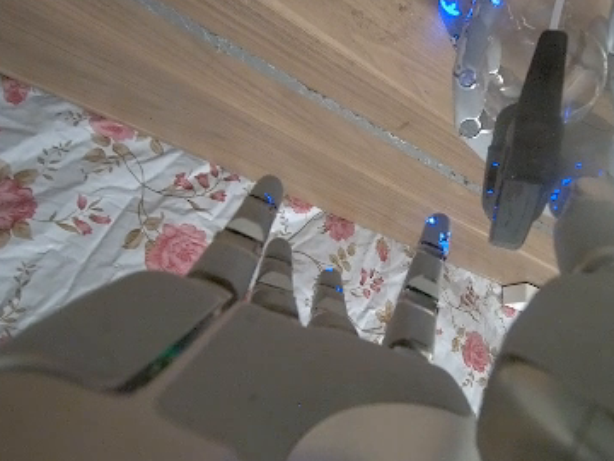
Q1. Which one is deeper in the image, the point at (343, 258) or the point at (53, 284)? Format: JSON
A1. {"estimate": "point at (343, 258)"}

Q2. Give the depth of the point at (132, 29) relative to the camera. I need it in millimeters. Format: JSON
A2. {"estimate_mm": 431}

Q3. What is the distance between the camera and the point at (38, 113)? I need it in millimeters. Format: JSON
A3. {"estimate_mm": 584}

Q4. Is the point at (31, 19) at less than 800 millimeters from the camera? Format: JSON
A4. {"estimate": true}

